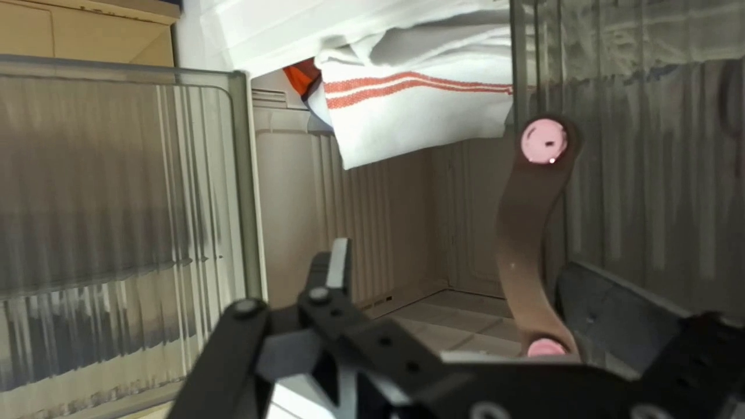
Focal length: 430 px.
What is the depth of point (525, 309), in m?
0.149
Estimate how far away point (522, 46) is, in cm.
14.9
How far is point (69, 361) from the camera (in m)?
0.238
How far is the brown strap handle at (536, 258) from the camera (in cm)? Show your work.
Physical span ≈ 7.7 cm
Edges: (535, 340), (539, 118)
Span in the image = sqrt((539 - 535)^2 + (340 - 118)^2) = 222 px
Distance = focal length * physical span / span in the image = 430 * 7.7 / 222 = 14.9 cm
